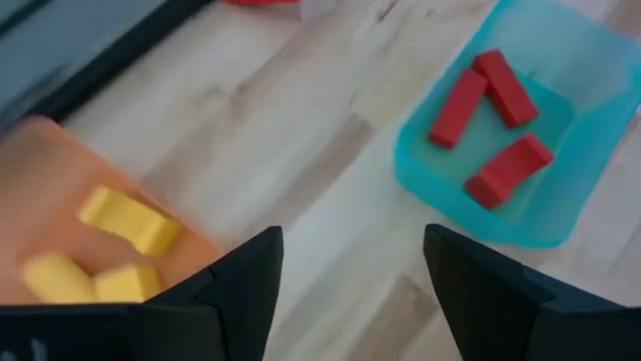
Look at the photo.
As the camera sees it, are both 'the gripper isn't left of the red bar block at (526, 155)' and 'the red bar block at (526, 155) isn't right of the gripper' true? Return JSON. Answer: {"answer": "no"}
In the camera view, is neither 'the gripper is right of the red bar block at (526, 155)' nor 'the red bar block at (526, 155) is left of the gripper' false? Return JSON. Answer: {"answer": "no"}
